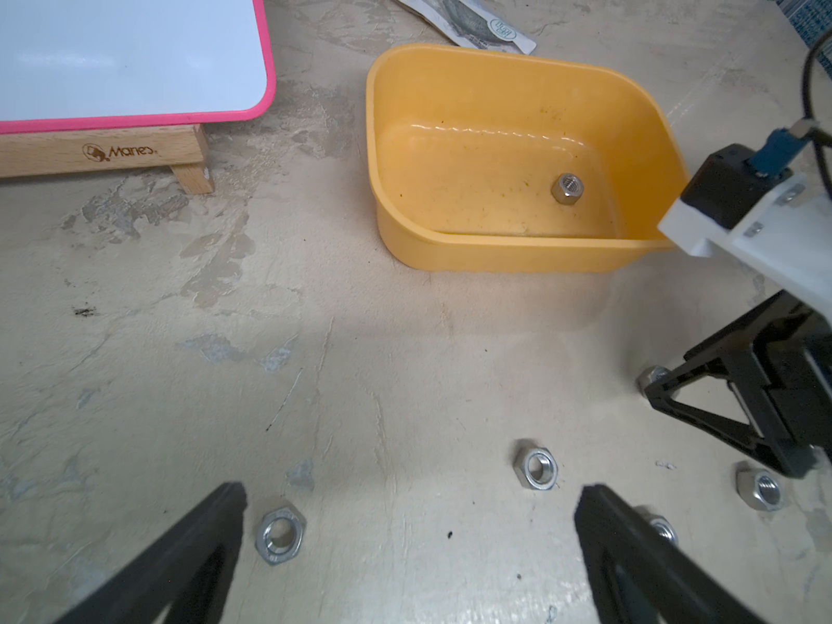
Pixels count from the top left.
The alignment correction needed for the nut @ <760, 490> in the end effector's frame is 0.247 metres right and 0.139 metres down.
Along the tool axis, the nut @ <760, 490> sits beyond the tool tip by 0.106 metres.
